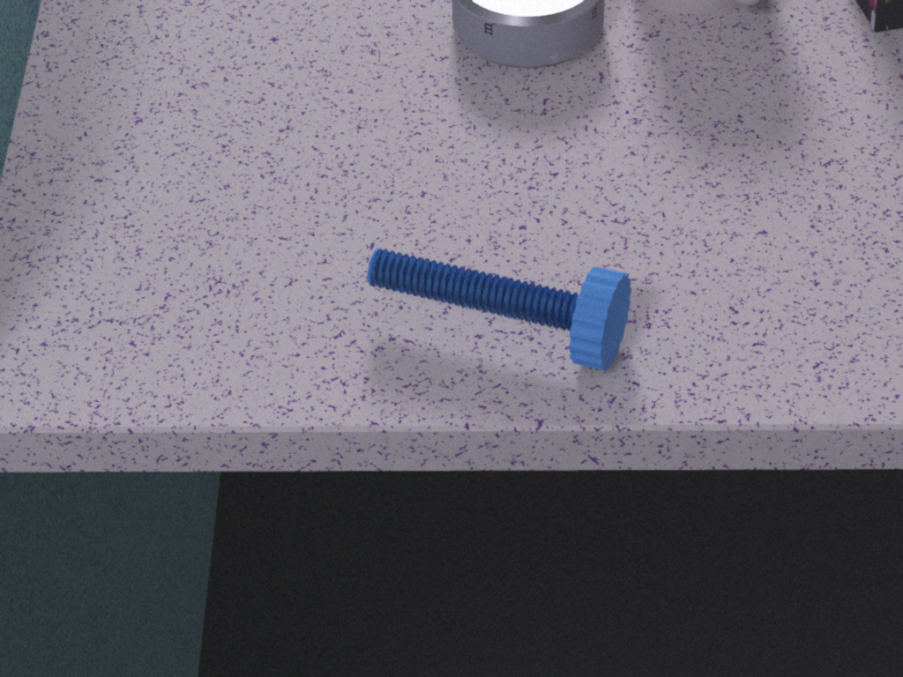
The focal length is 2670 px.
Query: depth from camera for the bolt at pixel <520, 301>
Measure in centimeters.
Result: 129 cm
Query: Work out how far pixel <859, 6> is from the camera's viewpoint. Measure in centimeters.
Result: 151 cm
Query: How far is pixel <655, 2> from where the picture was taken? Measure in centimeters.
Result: 151 cm
